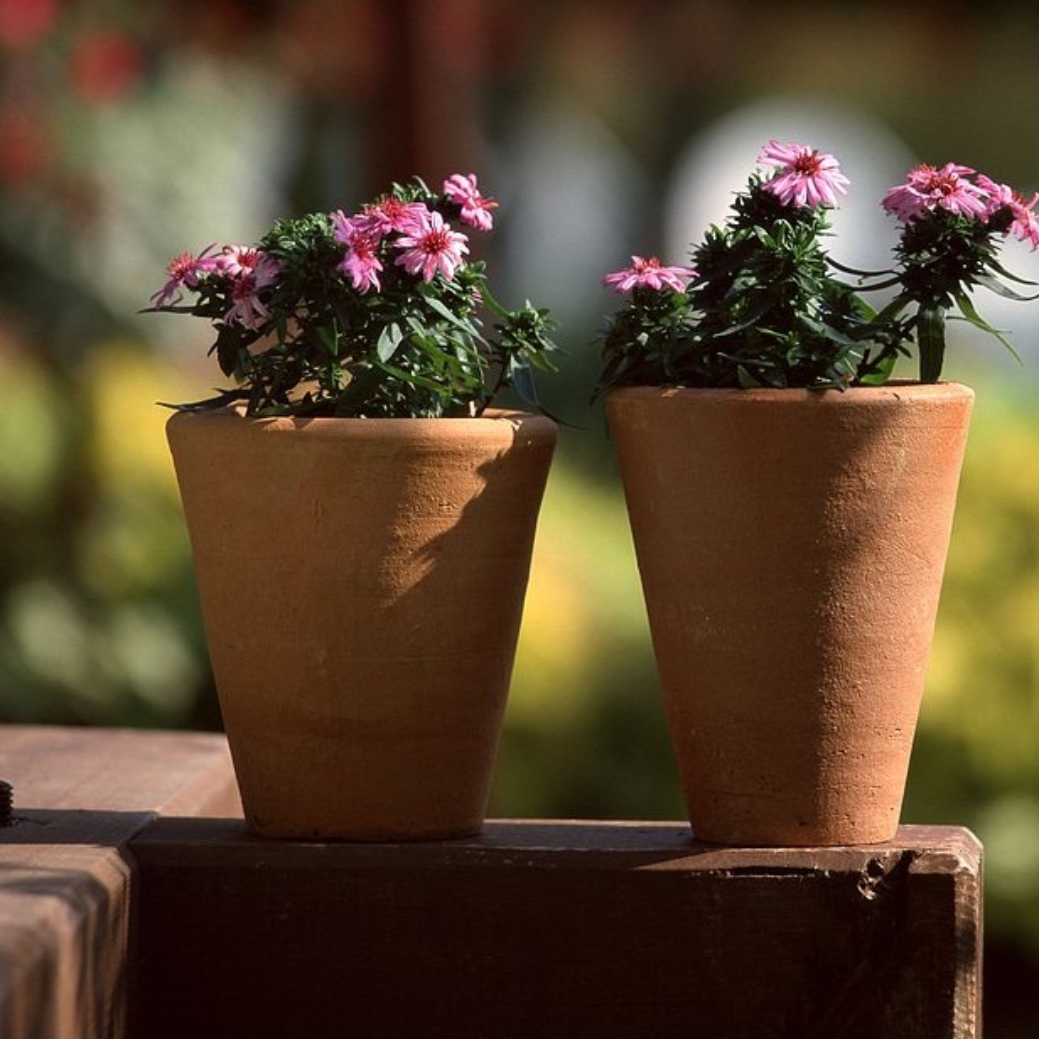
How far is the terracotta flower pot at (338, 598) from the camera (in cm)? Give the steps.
Opposite edges: (360, 420), (360, 842)
True size: about 13.3 cm
Size in pixels = 842 - 420 = 422 px
Focal length: about 6240 px
Distance from the camera = focal length * true size / size in pixels = 6240 * 13.3 / 422 = 196.7 cm
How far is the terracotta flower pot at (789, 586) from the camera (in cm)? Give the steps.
Opposite edges: (789, 389), (789, 847)
True size: about 14.4 cm
Size in pixels = 847 - 389 = 458 px
Distance from the camera = focal length * true size / size in pixels = 6240 * 14.4 / 458 = 196.2 cm
